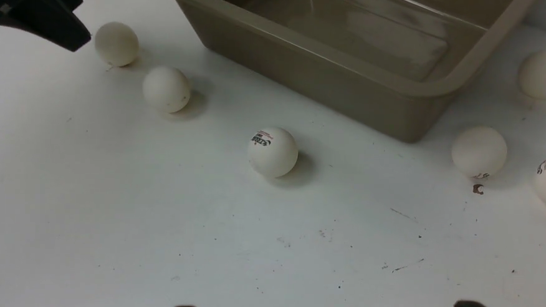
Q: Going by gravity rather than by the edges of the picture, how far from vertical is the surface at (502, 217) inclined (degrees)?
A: Roughly 90°.
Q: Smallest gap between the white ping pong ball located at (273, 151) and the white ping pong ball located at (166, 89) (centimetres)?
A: Roughly 9.0 cm.
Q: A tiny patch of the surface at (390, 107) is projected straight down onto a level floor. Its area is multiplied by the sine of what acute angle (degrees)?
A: Roughly 15°.
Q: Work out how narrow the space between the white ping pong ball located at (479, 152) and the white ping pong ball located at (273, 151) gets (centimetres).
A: Roughly 11.9 cm.
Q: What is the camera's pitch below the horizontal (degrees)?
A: Roughly 49°.
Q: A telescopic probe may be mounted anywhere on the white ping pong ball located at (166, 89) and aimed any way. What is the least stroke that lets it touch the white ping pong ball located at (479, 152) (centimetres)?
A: Roughly 22.7 cm.
